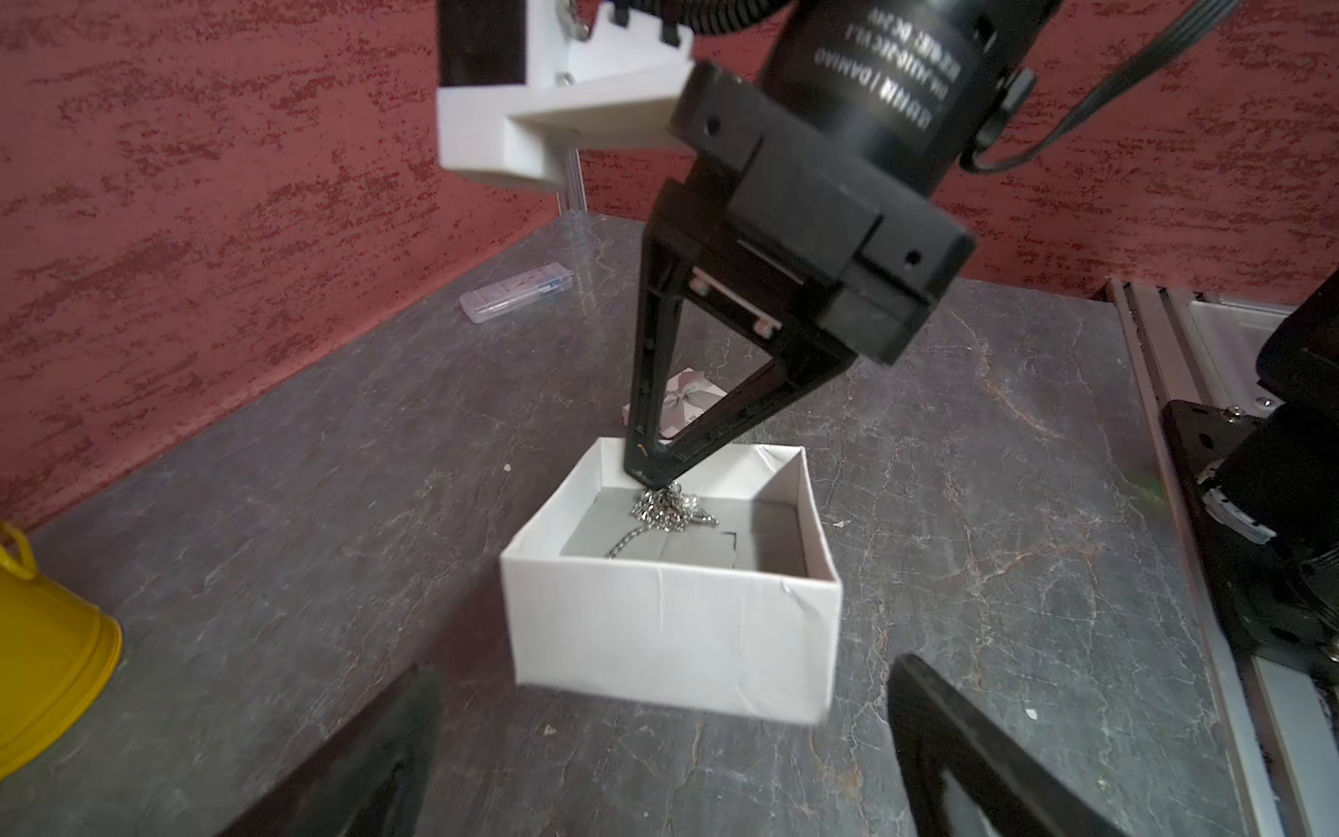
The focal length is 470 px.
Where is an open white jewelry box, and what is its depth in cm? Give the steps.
Pixel: (674, 638)
Endpoints: (501, 555), (843, 590)
Span in pixels = sqrt((843 - 501)**2 + (590 - 555)**2) = 344 px
True span ~ 8.0 cm
Distance from the camera = focal length * true span / span in pixels = 470 * 8.0 / 344 = 10.9 cm
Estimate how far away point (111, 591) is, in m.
0.31
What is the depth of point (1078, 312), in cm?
47.8
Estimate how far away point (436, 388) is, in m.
0.44
